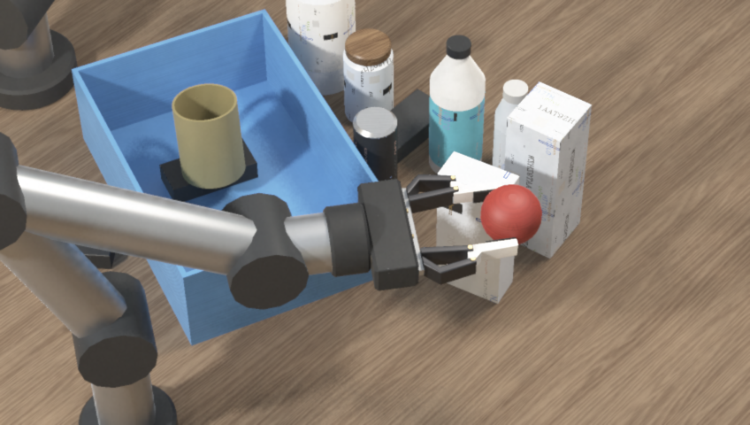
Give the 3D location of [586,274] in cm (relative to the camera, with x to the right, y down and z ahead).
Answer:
(25.4, 7.5, 228.3)

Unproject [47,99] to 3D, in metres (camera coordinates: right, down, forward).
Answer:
(-0.426, -0.147, 2.481)

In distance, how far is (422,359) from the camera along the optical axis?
2.197m

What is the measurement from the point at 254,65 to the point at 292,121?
9.3cm

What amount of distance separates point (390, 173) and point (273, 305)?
382 mm

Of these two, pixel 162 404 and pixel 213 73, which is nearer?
pixel 162 404

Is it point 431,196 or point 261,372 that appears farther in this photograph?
point 261,372

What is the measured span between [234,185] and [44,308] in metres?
0.292

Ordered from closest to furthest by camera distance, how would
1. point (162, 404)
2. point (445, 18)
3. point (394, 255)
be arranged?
point (394, 255) < point (162, 404) < point (445, 18)

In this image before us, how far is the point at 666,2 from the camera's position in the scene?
2.621 metres

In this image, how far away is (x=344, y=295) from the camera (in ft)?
7.432

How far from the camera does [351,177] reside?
2.301 meters

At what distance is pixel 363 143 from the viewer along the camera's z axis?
227.3 cm

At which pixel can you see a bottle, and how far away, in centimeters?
(455, 105), 230.2 centimeters

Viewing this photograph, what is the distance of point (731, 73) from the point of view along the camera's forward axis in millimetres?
2522

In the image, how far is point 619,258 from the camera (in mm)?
2301

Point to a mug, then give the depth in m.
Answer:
(209, 135), 2.280 m

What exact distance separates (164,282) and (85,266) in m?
0.350

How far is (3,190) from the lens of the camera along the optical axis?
175.6 cm
